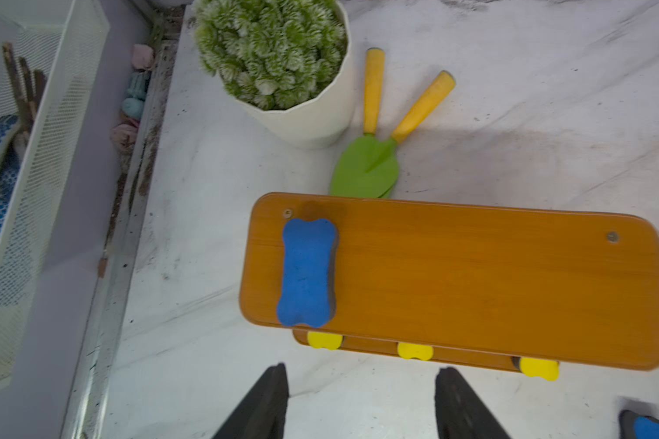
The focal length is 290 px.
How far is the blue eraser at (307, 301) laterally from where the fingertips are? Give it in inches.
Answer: 1.6 inches left
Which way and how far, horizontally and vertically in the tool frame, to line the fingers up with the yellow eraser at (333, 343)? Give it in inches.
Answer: 1.4 inches left and 6.8 inches down
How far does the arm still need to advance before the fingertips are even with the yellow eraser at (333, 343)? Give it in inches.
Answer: 6.6 inches
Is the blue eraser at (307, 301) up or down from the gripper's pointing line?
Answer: down
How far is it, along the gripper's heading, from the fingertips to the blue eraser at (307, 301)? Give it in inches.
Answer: 3.6 inches
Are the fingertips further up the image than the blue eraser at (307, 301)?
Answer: no
